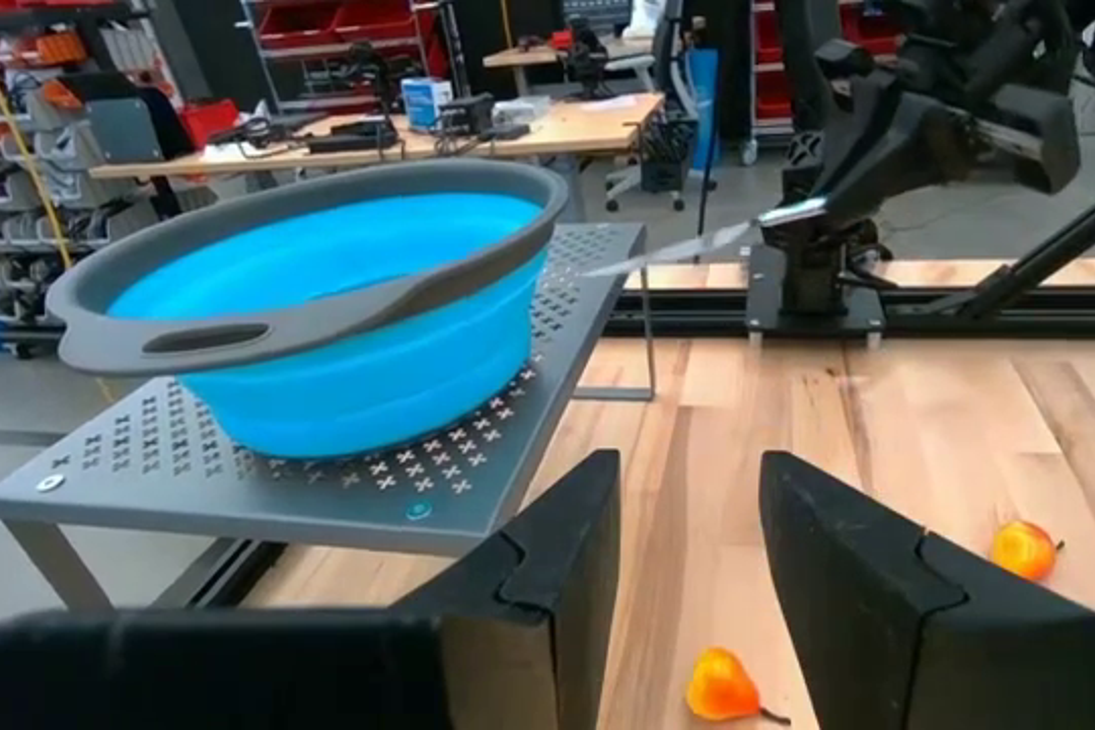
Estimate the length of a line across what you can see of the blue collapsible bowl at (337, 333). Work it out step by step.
Physical span ≈ 14.6 cm
Opposite edges: (102, 374), (542, 264)
Span in the image = √((542 − 102)² + (374 − 264)²) = 454 px
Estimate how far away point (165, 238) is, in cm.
29.7
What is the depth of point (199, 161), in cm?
206.6
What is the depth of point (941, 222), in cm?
306.8
